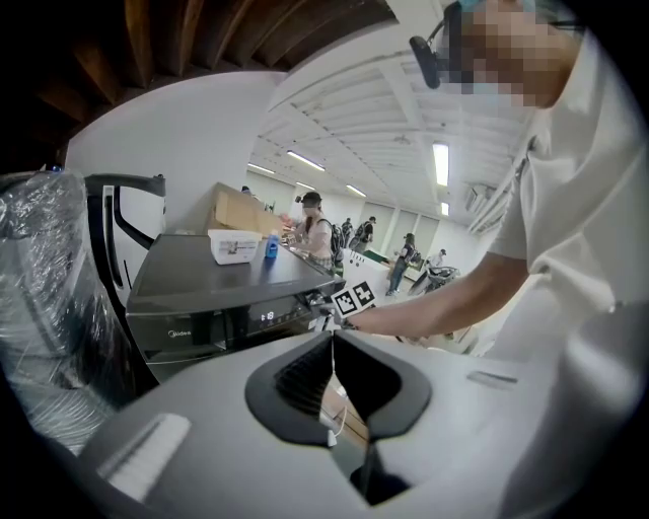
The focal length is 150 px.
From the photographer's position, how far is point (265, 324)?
36.3cm

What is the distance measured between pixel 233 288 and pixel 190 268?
0.16 meters

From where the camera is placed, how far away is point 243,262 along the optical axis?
48.2 cm

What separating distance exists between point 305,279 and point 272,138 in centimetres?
417.2

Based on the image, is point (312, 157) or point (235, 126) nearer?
point (235, 126)

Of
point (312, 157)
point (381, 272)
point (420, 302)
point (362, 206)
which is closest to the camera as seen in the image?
point (420, 302)

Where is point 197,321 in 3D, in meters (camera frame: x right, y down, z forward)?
(-0.257, 0.129, 0.234)

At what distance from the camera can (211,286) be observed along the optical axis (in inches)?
12.39

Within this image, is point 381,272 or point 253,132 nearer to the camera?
point 253,132

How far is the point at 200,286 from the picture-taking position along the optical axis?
0.30 metres

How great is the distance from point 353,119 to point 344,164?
199.1 cm

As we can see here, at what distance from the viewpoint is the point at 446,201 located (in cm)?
336.4

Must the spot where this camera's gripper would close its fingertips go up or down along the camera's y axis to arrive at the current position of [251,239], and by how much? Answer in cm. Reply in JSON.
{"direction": "up", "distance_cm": 11.0}

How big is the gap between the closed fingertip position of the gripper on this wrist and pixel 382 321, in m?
0.28

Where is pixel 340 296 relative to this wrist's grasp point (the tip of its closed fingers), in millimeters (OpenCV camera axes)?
(24, 44, 254)

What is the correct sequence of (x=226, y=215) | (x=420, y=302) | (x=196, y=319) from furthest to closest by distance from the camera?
1. (x=226, y=215)
2. (x=420, y=302)
3. (x=196, y=319)

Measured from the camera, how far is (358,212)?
484.8 centimetres

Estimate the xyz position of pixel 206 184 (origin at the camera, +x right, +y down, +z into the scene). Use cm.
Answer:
(-113.6, -67.7, 113.3)

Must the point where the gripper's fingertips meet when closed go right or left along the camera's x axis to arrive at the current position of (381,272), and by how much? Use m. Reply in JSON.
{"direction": "right", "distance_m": 1.233}

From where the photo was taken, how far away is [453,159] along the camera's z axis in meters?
1.77

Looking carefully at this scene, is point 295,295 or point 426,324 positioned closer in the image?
point 426,324

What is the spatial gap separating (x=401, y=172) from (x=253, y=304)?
395.1 cm

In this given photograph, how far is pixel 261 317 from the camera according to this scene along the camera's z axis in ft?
1.14

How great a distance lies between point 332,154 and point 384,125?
1873mm

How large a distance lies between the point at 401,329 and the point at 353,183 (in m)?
5.26

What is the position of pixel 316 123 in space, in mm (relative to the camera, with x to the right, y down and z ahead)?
(-182, -2361, 2174)

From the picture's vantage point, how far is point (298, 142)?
3.10 m
